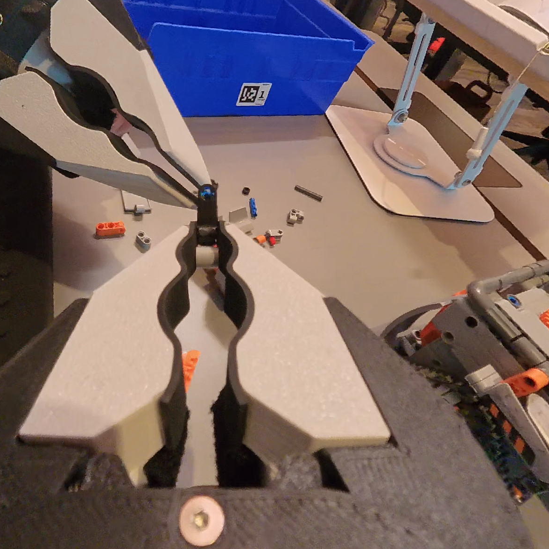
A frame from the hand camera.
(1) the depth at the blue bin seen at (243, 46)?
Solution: 0.385 m
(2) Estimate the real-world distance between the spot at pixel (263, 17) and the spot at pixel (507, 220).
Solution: 0.448 m
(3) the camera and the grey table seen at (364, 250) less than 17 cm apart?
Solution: No
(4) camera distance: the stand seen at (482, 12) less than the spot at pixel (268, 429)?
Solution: No
